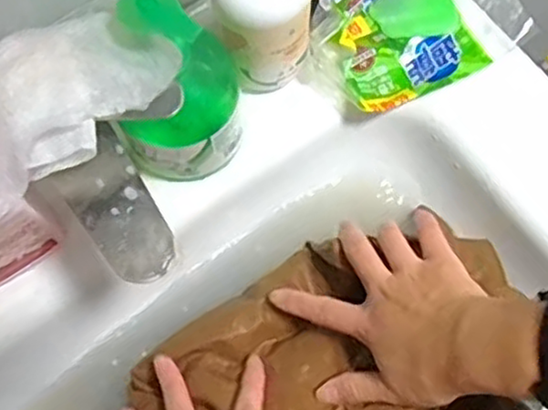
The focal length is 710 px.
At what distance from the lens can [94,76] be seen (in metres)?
0.367

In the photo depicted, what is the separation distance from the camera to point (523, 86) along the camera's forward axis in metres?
0.512

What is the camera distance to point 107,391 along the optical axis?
52.8 centimetres

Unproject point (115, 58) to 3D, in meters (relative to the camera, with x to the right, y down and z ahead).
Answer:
(-0.082, -0.076, 0.374)

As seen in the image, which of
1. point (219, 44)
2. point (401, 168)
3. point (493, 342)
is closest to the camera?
point (493, 342)

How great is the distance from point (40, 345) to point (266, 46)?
0.266 m

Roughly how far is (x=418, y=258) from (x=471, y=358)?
101 millimetres

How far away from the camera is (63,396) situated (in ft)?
1.699

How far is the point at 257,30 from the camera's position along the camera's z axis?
441 mm

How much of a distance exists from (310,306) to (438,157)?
0.504 ft

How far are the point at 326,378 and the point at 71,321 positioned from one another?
7.62 inches

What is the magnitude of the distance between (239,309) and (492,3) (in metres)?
0.299

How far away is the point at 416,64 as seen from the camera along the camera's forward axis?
52.8cm

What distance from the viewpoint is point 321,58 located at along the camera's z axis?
51.5cm

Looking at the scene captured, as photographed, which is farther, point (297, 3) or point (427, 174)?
point (427, 174)

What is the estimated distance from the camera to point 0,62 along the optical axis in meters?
0.364

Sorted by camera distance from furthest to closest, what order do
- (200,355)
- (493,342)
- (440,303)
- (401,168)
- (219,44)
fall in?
(401,168) → (200,355) → (219,44) → (440,303) → (493,342)

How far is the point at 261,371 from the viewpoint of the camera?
1.599ft

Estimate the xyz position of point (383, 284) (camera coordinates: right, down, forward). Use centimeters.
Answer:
(6.8, 5.0, 44.1)

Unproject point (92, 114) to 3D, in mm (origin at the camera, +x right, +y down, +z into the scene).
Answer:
(-91, -45, 361)

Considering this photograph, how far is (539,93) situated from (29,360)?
16.22 inches

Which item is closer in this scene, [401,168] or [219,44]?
[219,44]

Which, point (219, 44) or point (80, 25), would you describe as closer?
point (80, 25)
